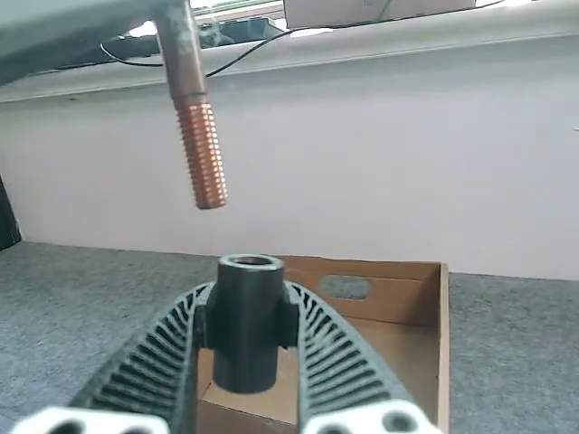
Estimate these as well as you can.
Operator: The black sleeve at pixel (246, 320) to the spot at (170, 139), how far? Round it. Tell me briefly.
Robot: My estimate is 47 cm.
Operator: Which one is farther, camera-wise: the black sleeve at pixel (246, 320) or the spot at (91, 212)? Tell me briefly.
Robot: The spot at (91, 212), by depth.
Operator: Who's farther from the camera here, the spot at (66, 339) or the spot at (203, 322)? Tell me briefly.
Robot: The spot at (66, 339) lies farther out.
Operator: Please tell me the depth of the spot at (213, 183) as seen from the camera. Round it. Tell me briefly.
Robot: 10 cm from the camera.
